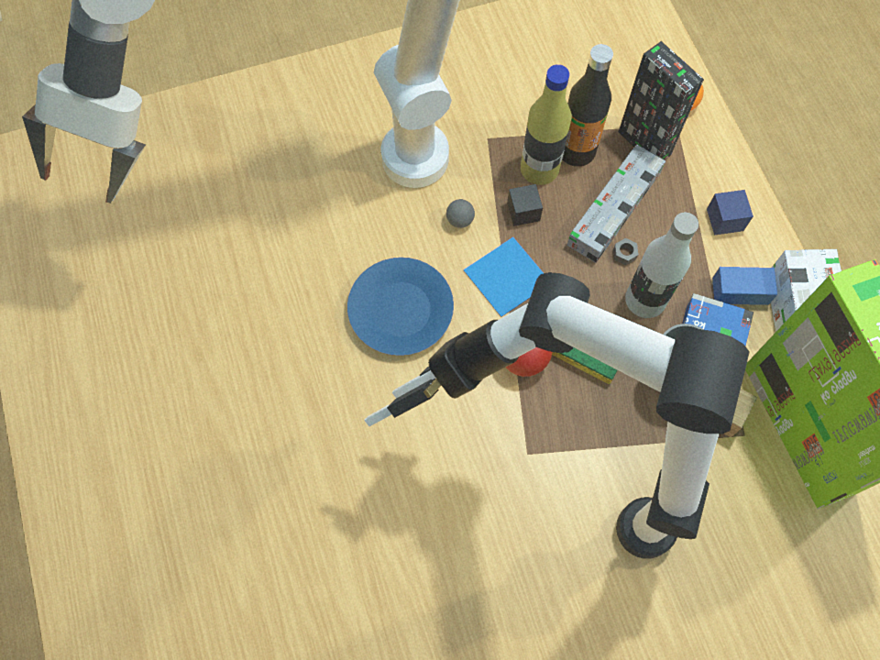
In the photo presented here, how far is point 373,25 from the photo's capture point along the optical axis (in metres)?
2.429

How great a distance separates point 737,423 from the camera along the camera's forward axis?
120.8cm

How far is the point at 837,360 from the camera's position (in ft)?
3.443

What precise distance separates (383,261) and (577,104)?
1.161 ft

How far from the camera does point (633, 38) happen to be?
1501 millimetres

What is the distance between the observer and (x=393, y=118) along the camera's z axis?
4.239 feet

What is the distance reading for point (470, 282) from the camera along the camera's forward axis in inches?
52.67

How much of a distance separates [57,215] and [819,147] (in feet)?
5.918

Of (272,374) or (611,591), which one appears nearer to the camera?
(611,591)

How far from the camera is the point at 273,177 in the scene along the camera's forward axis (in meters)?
1.402

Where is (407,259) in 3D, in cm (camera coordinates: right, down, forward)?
(-4.7, -10.2, 133.0)

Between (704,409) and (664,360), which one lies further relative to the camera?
(664,360)

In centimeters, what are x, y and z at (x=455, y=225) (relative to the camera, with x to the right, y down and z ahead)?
(2.2, -15.4, 135.0)

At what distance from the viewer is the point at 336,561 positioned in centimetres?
119.1

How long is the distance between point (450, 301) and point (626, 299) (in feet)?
0.837

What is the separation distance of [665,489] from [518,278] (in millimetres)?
477

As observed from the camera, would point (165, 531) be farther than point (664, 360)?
Yes
